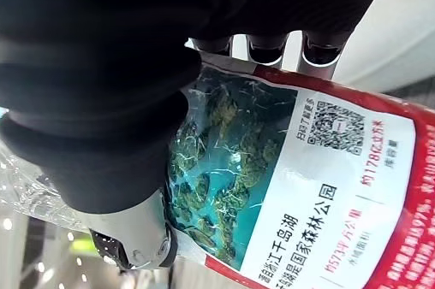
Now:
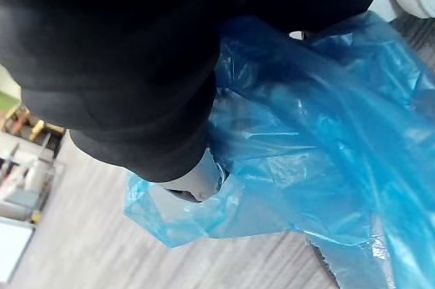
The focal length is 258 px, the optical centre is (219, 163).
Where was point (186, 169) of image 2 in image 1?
on the gripper
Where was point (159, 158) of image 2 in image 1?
on the gripper
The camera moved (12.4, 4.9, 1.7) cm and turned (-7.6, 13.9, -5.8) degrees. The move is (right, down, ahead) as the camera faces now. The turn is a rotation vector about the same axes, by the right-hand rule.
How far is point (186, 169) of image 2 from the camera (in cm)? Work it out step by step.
Same point in image 1: it moves with the camera, so can't triangulate
Estimated depth ≈ 10.4 cm
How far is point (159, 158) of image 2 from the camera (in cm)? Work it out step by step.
Same point in image 1: it moves with the camera, so can't triangulate
Estimated depth ≈ 9.4 cm
